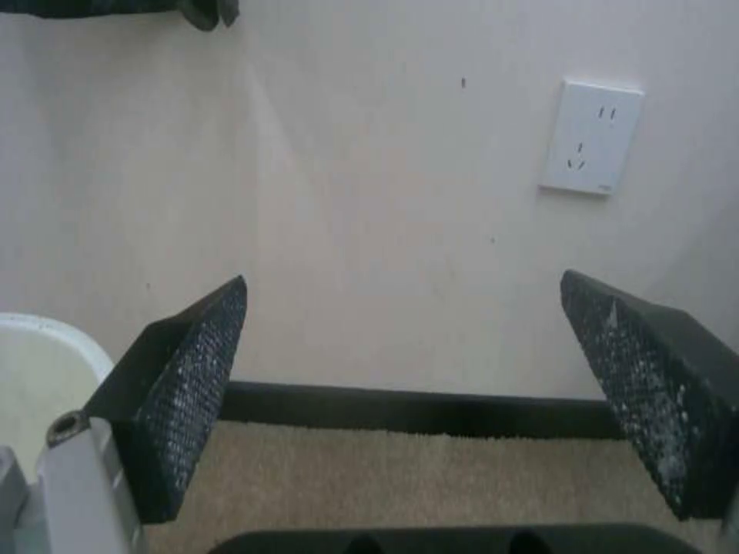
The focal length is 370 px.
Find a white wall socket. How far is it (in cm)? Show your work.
Location: (590, 137)
Edge pixels: (553, 129), (629, 147)
Apparent span = √((629 - 553)² + (147 - 129)²) = 78 px
Real span ≈ 8.8 cm
Depth = focal length × real span / apparent span = 370 × 8.8 / 78 = 41.7 cm
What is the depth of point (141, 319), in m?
0.509
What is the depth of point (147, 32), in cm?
37.4
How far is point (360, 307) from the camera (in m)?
0.498
